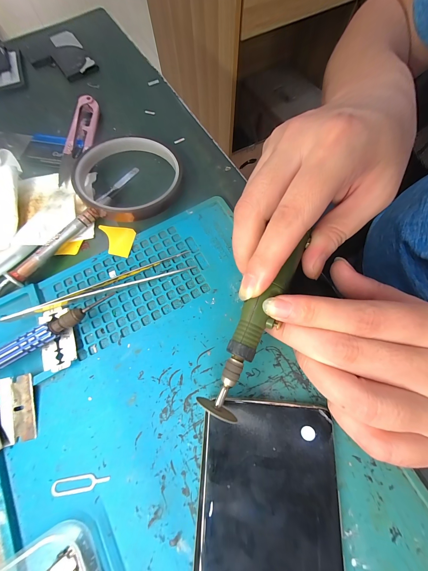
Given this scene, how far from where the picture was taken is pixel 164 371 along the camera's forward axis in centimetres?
13.9

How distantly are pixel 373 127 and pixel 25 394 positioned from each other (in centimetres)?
24.8

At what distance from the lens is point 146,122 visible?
0.693ft

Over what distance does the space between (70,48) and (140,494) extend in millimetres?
424

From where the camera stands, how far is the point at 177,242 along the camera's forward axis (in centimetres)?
16.6

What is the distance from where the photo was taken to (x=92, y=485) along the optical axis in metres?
0.12

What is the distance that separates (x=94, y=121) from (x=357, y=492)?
348 mm

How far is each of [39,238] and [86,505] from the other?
178 millimetres

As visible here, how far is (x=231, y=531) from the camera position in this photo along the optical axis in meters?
0.11

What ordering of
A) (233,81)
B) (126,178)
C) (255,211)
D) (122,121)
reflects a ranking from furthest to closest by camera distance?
1. (233,81)
2. (122,121)
3. (126,178)
4. (255,211)

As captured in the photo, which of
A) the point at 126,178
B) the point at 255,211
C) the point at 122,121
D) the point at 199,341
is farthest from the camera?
the point at 122,121

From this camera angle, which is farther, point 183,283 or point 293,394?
point 183,283

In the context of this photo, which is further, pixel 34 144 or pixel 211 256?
pixel 34 144

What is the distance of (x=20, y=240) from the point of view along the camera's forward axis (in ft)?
0.52

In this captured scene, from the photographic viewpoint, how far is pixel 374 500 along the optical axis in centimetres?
11.6

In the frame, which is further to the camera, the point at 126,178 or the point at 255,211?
the point at 126,178

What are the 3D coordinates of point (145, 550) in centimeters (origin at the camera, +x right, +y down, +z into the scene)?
(-3.7, 14.3, 11.2)

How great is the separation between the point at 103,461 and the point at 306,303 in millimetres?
150

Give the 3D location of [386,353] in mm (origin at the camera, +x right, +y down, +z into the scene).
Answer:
(80, 31, 97)

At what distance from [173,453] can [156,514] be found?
29 millimetres

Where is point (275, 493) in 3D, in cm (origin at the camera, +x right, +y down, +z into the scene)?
(3.3, 11.1, 11.2)

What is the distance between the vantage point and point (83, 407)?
13.4cm

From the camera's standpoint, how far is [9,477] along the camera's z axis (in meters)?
0.12
